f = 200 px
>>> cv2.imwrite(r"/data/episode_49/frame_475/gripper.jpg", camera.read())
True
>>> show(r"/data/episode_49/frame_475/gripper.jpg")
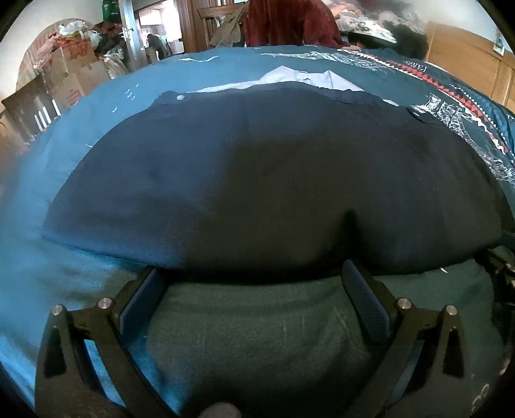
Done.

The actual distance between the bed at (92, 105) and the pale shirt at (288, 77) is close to 410 mm.
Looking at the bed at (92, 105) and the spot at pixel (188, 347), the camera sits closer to the spot at pixel (188, 347).
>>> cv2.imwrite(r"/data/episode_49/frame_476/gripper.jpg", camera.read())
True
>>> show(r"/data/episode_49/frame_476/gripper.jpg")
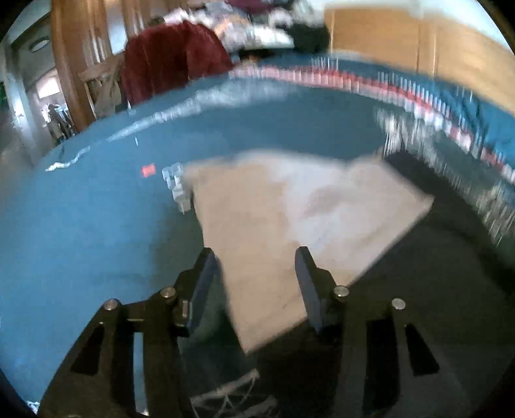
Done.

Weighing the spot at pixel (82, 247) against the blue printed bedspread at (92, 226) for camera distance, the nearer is the spot at pixel (82, 247).
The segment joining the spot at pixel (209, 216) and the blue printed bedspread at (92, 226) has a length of 143 mm.
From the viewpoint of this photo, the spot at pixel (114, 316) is 57 mm away.
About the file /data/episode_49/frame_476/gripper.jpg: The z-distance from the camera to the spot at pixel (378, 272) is 125 mm.
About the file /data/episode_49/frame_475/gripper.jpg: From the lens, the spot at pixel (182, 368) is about 60 mm away.
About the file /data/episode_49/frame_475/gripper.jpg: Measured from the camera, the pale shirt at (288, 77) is 278 mm away.
